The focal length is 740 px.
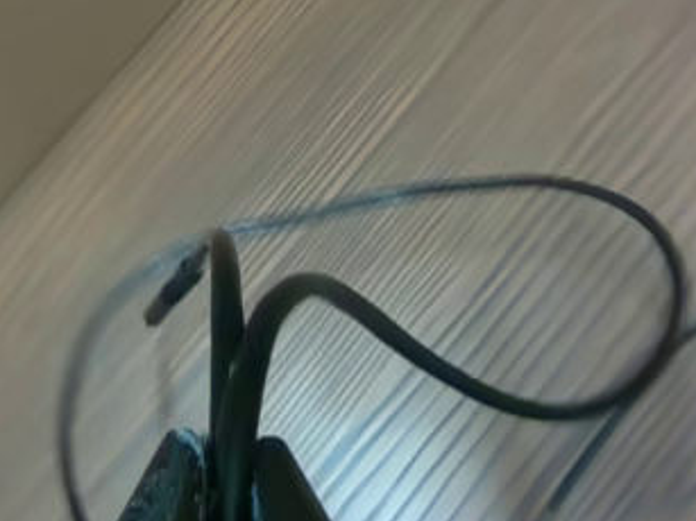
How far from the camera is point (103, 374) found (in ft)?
1.31

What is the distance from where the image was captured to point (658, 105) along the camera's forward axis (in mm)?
393

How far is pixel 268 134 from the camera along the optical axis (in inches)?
16.75

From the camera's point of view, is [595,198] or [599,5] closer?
[595,198]

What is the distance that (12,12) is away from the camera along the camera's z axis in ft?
1.21

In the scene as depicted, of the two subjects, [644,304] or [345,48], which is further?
[345,48]

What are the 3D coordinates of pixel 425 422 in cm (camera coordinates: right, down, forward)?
(3.5, 7.7, 36.8)

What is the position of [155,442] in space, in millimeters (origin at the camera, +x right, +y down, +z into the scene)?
(-102, 96, 385)

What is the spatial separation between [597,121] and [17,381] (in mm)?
348

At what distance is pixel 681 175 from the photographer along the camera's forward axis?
382mm

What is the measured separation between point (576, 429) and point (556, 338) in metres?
0.04

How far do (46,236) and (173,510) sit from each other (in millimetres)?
398

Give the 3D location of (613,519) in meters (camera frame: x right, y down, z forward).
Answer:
(0.113, 0.111, 0.345)

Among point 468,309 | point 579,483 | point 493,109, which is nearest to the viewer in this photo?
point 579,483

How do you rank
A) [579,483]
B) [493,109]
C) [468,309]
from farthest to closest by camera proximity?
1. [493,109]
2. [468,309]
3. [579,483]

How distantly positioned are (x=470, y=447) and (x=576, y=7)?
243 mm

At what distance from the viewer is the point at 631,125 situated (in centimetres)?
39.3

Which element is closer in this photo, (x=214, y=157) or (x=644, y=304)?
(x=644, y=304)

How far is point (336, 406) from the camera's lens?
37.7 cm

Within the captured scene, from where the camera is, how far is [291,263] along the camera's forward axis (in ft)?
1.32

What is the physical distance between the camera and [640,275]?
372 mm

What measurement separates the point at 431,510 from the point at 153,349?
16.4cm
